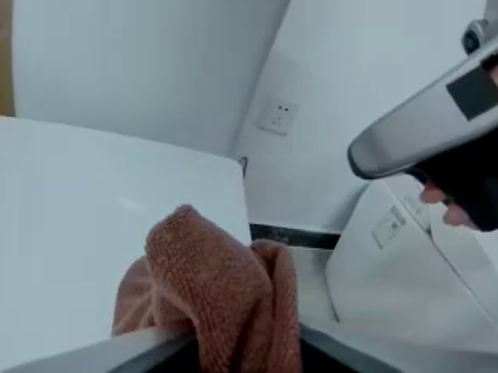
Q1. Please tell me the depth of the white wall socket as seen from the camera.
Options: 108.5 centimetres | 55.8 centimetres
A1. 55.8 centimetres

